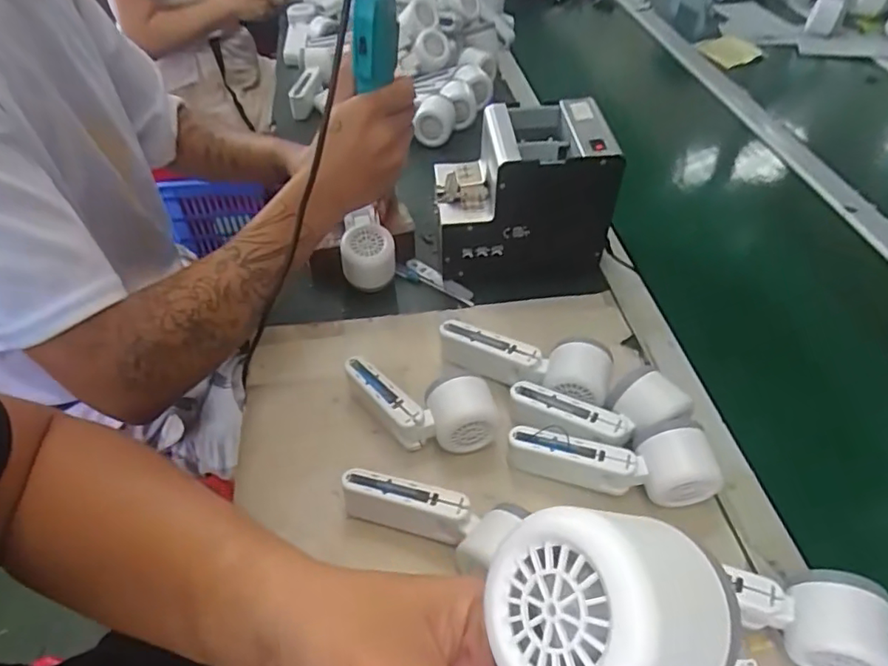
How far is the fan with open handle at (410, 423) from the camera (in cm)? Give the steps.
Opposite edges: (349, 381), (497, 407)
Real size ~ 13.5 cm
Apparent size = sqrt((497 - 349)**2 + (407 - 381)**2) = 150 px
Focal length ~ 560 px
Distance from the camera = focal length * real size / apparent size = 560 * 13.5 / 150 = 50.4 cm
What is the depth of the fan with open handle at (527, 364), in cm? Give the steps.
Opposite edges: (440, 341), (611, 377)
Real size ~ 16.9 cm
Apparent size = sqrt((611 - 440)**2 + (377 - 341)**2) = 175 px
Distance from the camera = focal length * real size / apparent size = 560 * 16.9 / 175 = 54.1 cm
